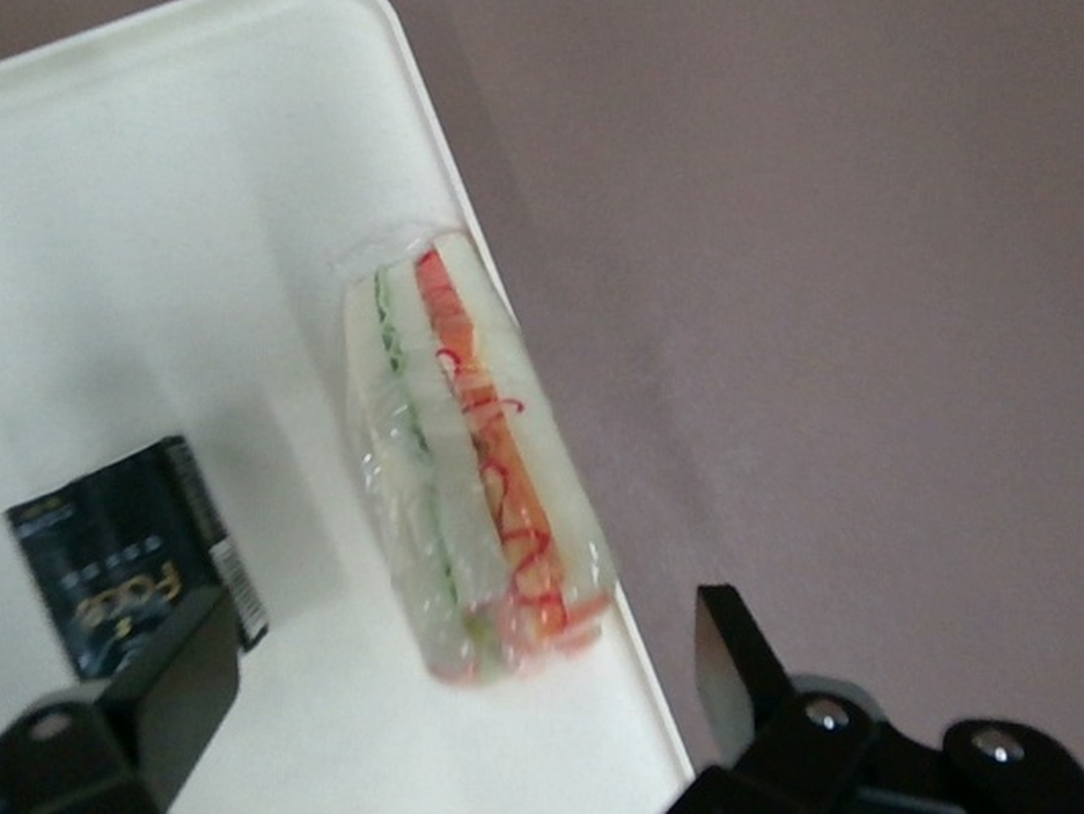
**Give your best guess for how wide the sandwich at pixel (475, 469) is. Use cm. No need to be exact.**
7 cm

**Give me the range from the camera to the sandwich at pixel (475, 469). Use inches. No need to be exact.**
10 in

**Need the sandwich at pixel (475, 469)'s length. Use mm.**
142 mm

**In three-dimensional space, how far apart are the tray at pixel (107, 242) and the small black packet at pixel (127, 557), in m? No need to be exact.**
0.11 m

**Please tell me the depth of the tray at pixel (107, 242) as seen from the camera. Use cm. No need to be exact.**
28 cm

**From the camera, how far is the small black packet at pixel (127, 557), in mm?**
247 mm

